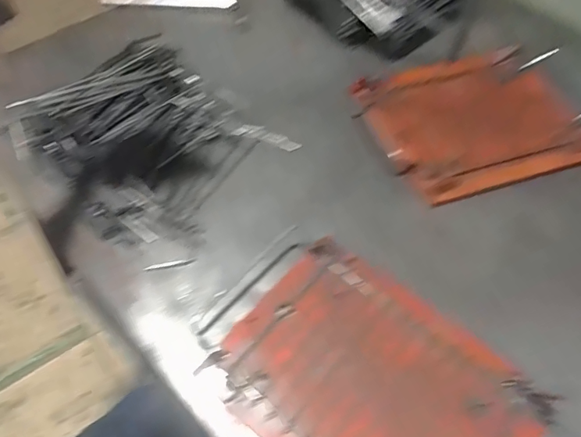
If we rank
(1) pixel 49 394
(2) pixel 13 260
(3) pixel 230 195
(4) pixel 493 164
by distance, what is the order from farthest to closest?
(2) pixel 13 260 > (1) pixel 49 394 > (4) pixel 493 164 > (3) pixel 230 195

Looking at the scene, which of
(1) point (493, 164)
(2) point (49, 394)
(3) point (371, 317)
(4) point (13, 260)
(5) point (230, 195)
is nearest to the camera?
(3) point (371, 317)

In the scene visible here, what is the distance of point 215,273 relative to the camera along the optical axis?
0.57m

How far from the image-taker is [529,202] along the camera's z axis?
693mm

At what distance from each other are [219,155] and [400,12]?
0.38 meters

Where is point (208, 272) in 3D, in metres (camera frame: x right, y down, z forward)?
(-0.101, 0.066, 0.574)

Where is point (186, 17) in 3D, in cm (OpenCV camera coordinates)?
(-19.4, -36.5, 88.5)

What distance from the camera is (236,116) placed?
2.358ft

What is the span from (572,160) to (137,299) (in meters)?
0.63

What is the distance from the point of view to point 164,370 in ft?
1.65

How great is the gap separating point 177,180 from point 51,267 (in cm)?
91.2

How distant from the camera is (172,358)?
0.51 m

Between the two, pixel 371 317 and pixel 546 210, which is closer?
pixel 371 317

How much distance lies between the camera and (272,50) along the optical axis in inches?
33.43

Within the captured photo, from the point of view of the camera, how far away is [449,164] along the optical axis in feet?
2.41

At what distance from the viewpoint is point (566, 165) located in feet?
2.42

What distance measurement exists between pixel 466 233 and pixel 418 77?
29.0 cm

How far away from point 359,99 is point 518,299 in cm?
35.7

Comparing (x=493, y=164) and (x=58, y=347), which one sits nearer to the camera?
(x=493, y=164)

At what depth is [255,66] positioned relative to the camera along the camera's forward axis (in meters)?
0.85

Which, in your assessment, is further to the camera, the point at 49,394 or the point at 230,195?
the point at 49,394

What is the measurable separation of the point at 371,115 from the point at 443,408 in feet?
1.42

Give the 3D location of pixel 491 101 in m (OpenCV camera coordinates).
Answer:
(0.285, -0.167, 0.753)
